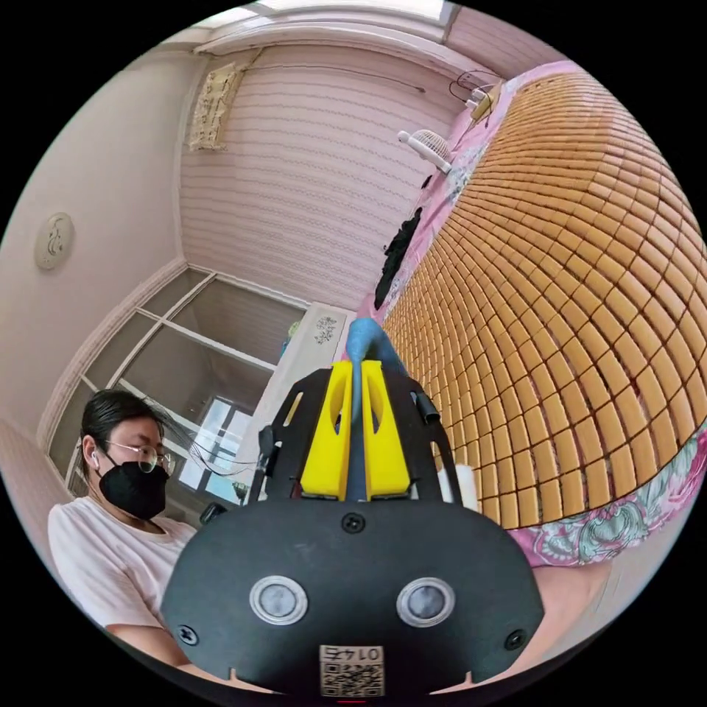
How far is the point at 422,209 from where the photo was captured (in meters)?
1.124

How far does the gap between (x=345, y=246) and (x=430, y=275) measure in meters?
1.677

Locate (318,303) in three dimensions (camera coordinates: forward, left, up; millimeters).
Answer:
(2629, 468, 754)

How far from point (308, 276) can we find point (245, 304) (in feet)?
2.988

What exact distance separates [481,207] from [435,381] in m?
0.522

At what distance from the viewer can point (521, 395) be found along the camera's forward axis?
218 mm

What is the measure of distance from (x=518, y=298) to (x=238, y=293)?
3.015 metres

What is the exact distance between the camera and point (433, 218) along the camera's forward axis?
85.3 cm

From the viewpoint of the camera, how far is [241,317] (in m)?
2.289

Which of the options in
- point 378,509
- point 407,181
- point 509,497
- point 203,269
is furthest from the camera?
point 203,269

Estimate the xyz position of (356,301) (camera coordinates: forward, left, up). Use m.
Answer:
(2.568, -0.024, 0.750)

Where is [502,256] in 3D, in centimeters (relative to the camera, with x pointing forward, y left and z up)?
(31.9, -29.7, 20.8)

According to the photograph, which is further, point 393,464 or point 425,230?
point 425,230

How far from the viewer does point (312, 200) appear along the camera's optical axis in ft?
5.543

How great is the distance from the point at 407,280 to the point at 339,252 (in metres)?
1.441

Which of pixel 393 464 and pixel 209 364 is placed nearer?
pixel 393 464

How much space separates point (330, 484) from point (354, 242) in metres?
2.319

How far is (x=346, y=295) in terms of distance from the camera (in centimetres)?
252.5

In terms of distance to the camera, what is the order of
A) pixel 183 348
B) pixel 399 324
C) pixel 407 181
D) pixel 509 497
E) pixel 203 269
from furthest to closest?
pixel 203 269 → pixel 183 348 → pixel 407 181 → pixel 399 324 → pixel 509 497

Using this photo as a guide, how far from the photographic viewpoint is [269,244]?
2.114 metres

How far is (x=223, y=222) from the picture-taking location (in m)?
1.900

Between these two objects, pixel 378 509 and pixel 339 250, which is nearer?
pixel 378 509

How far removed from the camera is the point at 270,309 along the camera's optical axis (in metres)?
2.522
